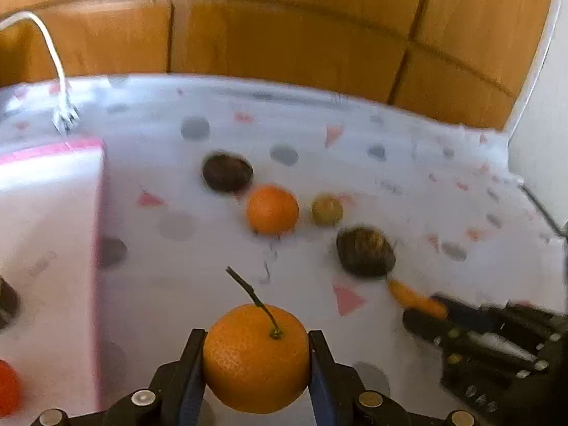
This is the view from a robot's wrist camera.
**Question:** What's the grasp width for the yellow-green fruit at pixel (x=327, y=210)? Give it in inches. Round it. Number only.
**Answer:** 1

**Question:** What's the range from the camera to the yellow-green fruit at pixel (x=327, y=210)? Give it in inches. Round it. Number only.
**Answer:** 10

